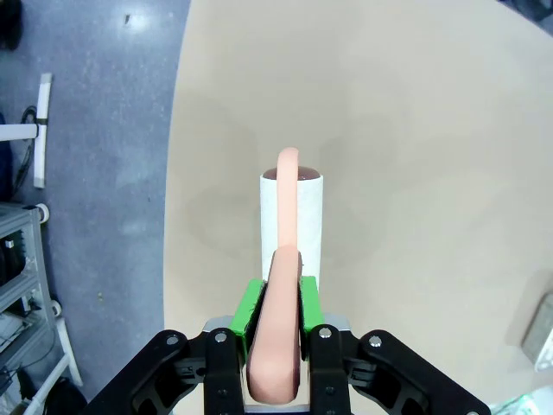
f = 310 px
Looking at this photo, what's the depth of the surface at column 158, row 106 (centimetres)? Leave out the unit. 112.2
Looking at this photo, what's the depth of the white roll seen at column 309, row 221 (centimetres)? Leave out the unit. 19.8
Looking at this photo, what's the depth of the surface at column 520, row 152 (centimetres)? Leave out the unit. 28.8
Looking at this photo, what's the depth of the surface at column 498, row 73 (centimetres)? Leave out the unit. 26.6
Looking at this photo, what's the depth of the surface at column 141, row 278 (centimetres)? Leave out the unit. 128.0
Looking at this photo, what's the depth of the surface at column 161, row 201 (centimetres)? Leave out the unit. 120.7
